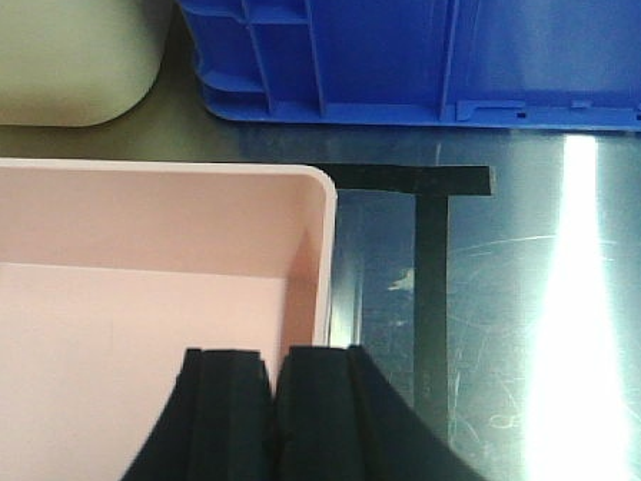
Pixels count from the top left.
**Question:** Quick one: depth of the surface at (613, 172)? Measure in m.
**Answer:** 0.377 metres

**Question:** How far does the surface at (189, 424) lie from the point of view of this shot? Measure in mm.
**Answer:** 92 millimetres

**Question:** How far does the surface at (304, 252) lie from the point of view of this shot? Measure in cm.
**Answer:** 33.7 centimetres

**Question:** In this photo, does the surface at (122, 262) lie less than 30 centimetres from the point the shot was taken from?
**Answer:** no

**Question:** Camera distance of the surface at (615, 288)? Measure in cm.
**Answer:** 35.0 centimetres

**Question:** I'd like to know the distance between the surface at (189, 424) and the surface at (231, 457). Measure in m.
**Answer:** 0.009 metres

